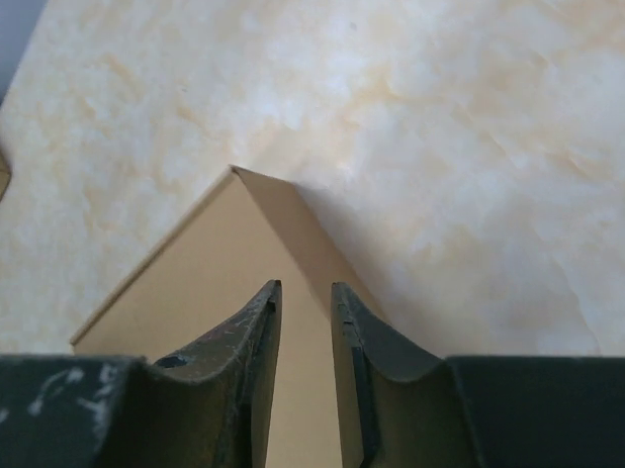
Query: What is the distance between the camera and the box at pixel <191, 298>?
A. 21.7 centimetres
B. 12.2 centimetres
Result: A.
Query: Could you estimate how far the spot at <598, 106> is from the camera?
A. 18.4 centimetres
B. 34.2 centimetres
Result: A.
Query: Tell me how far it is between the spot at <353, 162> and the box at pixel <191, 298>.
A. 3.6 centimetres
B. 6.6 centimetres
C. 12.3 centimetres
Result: C.
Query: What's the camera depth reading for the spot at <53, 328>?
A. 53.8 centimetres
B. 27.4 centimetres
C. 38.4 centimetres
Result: C.
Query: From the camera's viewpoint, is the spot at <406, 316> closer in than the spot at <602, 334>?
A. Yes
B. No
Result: B.
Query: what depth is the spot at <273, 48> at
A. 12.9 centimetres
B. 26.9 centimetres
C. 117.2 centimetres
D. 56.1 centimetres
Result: B.
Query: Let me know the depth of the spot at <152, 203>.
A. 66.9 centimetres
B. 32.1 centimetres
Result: B.
